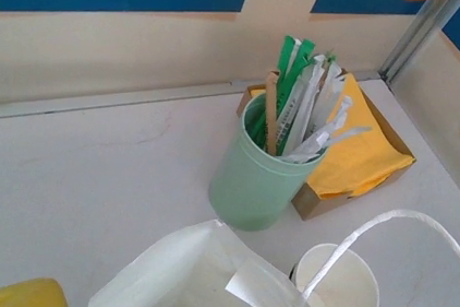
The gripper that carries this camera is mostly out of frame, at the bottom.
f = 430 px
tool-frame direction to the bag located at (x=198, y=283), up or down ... down
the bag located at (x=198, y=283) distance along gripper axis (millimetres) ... 172
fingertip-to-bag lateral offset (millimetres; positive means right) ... -58
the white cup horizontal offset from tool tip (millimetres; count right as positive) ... +72
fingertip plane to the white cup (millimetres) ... 271
